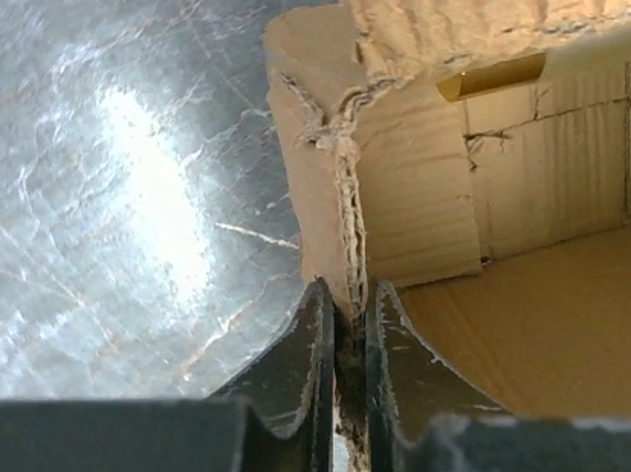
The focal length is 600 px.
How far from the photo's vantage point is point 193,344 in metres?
0.315

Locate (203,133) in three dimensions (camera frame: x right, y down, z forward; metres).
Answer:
(-0.050, -0.047, 0.275)

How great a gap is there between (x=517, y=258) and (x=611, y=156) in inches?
2.90

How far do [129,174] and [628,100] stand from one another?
24.9 centimetres

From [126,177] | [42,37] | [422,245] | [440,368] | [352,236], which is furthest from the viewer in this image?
[422,245]

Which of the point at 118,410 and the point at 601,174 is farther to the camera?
the point at 601,174

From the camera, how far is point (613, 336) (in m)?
0.248

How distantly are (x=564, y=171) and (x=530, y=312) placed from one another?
80 mm

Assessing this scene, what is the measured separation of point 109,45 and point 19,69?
3.8 cm

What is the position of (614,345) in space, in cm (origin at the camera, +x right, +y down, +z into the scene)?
(12.6, 4.6, 24.4)

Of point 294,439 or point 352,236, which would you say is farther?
point 352,236

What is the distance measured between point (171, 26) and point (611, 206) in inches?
9.50

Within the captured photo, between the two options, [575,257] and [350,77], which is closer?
[350,77]

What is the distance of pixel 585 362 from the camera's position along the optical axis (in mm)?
240

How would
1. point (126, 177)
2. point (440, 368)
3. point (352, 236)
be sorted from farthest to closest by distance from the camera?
point (126, 177)
point (352, 236)
point (440, 368)

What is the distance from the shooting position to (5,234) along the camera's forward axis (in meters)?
0.279

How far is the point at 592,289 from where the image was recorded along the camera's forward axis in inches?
10.97

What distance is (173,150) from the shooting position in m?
0.276

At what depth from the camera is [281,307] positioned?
0.315 metres

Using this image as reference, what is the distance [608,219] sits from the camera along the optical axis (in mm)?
316

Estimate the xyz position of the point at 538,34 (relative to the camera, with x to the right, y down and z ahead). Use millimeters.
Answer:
(39, -35, 101)

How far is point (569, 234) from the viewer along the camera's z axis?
0.316m

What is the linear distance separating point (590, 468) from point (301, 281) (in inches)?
11.07
